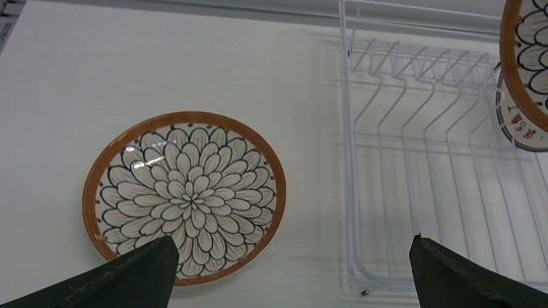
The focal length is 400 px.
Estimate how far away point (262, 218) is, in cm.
42.5
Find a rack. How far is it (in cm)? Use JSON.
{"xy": [434, 171], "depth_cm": 50.5}
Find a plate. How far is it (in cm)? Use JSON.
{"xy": [194, 177], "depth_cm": 44.8}
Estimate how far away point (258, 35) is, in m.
0.588
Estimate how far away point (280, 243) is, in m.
0.430
